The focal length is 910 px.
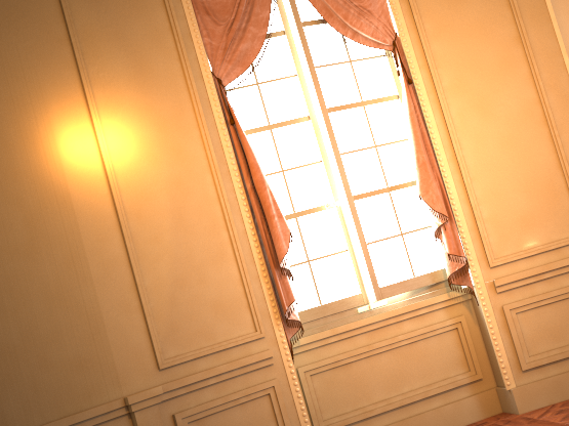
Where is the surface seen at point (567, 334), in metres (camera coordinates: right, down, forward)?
(1.87, 0.81, 5.86)

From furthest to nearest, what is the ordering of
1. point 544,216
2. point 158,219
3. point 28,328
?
point 544,216
point 158,219
point 28,328

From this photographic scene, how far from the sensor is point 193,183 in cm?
571

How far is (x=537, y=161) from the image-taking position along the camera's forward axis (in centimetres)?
595

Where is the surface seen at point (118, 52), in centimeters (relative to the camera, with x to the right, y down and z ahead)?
(-100, -98, 568)

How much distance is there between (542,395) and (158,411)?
246 cm

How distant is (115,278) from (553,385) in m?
2.86

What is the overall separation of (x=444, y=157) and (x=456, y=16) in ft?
3.20

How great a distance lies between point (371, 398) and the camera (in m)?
6.02

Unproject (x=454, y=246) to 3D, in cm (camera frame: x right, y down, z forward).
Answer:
(112, 22, 593)

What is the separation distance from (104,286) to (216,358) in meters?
0.80

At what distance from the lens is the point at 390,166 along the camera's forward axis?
6.22 metres

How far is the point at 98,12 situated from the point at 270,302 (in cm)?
206

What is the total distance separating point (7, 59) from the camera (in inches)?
208

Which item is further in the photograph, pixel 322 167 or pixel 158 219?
pixel 322 167

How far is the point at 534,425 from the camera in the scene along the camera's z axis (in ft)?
17.6

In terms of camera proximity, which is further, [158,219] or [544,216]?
[544,216]

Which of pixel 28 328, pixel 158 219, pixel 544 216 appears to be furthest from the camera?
pixel 544 216

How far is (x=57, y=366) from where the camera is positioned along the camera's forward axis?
499 centimetres

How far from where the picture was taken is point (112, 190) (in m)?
5.43

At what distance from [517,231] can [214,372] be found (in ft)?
7.12

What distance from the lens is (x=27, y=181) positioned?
16.9 ft

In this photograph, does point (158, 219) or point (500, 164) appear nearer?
point (158, 219)
